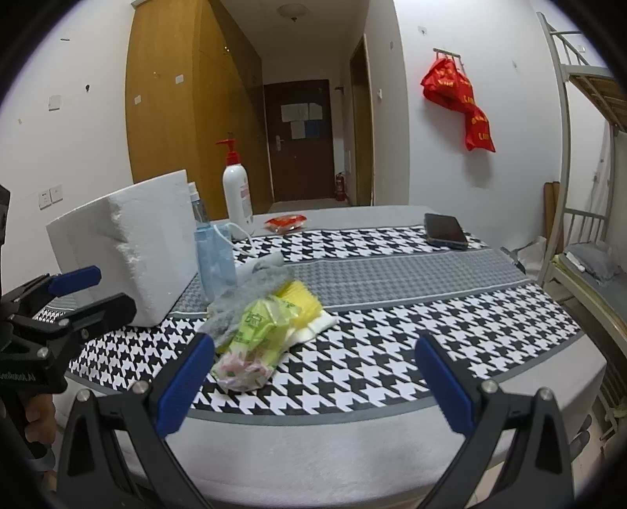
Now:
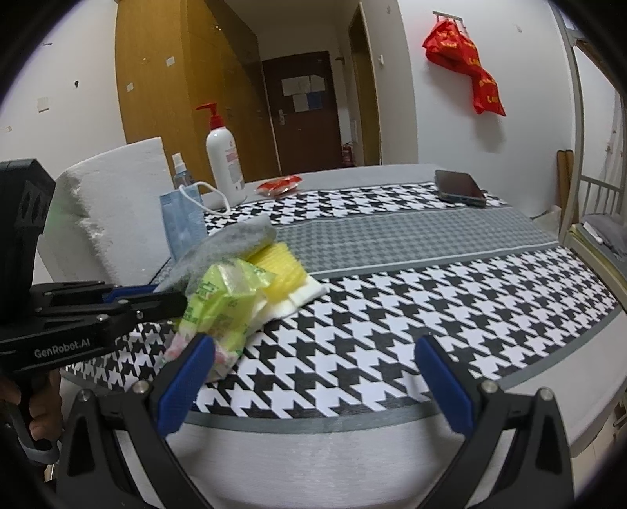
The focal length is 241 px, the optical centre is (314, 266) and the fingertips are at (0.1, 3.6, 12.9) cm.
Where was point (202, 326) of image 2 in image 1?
[251, 346]
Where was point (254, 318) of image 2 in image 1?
[286, 341]
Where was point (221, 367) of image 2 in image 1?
[262, 379]
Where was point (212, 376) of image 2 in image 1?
[252, 386]
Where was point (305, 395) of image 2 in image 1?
[328, 397]
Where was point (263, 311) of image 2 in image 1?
[291, 336]
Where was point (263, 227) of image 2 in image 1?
[286, 269]
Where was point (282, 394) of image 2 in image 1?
[310, 397]
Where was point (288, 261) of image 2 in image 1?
[307, 297]
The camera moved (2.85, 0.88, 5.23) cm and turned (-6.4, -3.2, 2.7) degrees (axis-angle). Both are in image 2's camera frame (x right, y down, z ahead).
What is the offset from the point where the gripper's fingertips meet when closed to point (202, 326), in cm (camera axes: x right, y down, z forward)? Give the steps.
In image 1: (251, 346)
Lens distortion: too large to triangulate
Depth by eye ≈ 12.0 cm
Right of the camera ≈ -6.2 cm
Down from the camera ≈ 3.3 cm
From the fingertips = (right, down, depth) - fingertips = (-6.2, 3.3, 12.0) - (0.1, 3.6, 12.9) = (-6.3, -0.3, -0.9) cm
Between the fingers? no
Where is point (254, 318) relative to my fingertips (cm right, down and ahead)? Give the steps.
In image 1: (286, 341)
Lens distortion: small
With the camera's turn undone = (286, 341) rotated by (6.4, 3.2, -2.7) degrees = (303, 313)
Shift in x = 303 - 254 = 49 px
Pixels from centre = 303 - 314 = -11 px
Depth = (focal length × move right - pixels from centre × move ahead) / shift = (241 × 2.85 - (-11) × 5.23) / 49 = (686.85 - (-57.53)) / 49 = 744.38 / 49 = 15.2 cm
Right of the camera ≈ -3.9 cm
Down from the camera ≈ 3.4 cm
From the fingertips = (right, down, depth) - fingertips = (-3.9, 3.4, 15.2) - (0.1, 3.6, 12.9) = (-4.0, -0.2, 2.3) cm
Between the fingers? no
